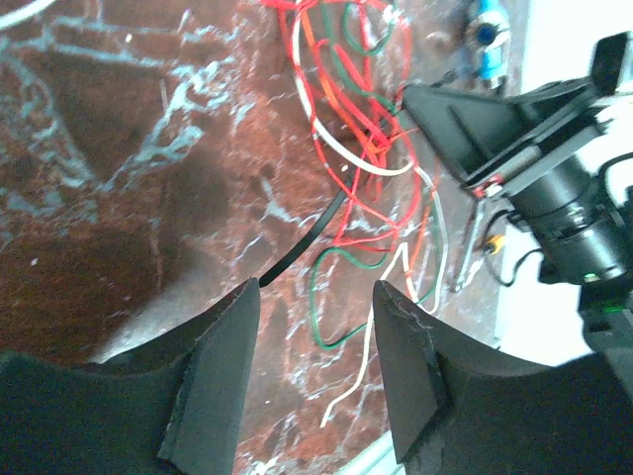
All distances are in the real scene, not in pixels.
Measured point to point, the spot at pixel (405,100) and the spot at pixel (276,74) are 12.7 cm apart.
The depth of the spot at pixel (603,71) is 27.4 cm.
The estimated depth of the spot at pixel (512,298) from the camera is 73.4 cm.
